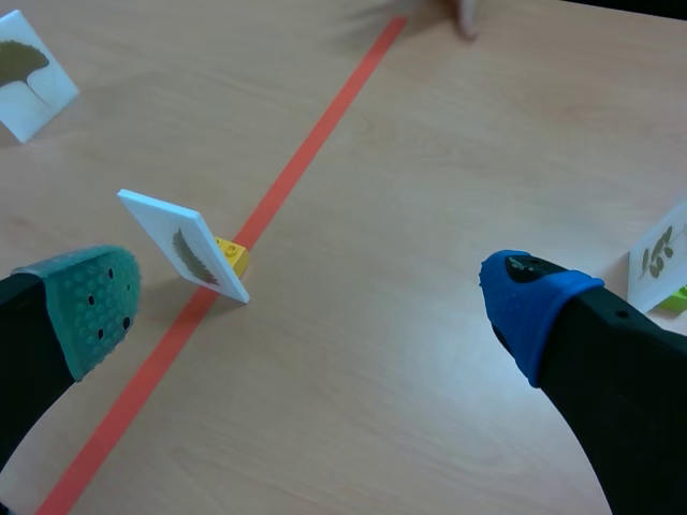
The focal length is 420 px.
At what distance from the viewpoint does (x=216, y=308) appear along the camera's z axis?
0.347m

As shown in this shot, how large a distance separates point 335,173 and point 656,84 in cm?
35.7

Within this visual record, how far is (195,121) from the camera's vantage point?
0.460 m

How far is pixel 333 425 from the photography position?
0.297 m

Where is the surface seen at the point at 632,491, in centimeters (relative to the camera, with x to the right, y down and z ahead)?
(4.6, 3.9, 6.8)

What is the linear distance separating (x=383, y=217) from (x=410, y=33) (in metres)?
0.274

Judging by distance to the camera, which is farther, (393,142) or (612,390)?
(393,142)

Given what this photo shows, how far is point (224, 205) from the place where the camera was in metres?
0.399

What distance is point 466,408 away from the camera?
297 millimetres

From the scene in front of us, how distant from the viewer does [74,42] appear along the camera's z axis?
0.554m

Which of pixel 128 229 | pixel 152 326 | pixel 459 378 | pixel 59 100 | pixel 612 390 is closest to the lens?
pixel 612 390

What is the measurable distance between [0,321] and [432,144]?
1.296 ft

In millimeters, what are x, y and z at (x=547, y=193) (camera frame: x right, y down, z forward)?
(181, -56, 382)

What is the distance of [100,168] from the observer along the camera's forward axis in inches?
17.11

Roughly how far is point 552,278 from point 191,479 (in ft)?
0.951

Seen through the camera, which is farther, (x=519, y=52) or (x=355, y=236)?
(x=519, y=52)

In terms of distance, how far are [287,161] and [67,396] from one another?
27.5 centimetres

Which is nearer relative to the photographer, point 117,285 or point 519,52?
point 117,285

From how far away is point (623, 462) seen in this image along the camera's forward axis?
7.0cm

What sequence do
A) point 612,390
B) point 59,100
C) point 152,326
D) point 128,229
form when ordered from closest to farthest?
point 612,390
point 152,326
point 128,229
point 59,100

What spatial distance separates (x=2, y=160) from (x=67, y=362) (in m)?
0.502

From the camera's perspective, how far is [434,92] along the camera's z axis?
45.5 cm

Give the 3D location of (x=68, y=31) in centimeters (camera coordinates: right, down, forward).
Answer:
(-38.7, -30.8, 56.8)
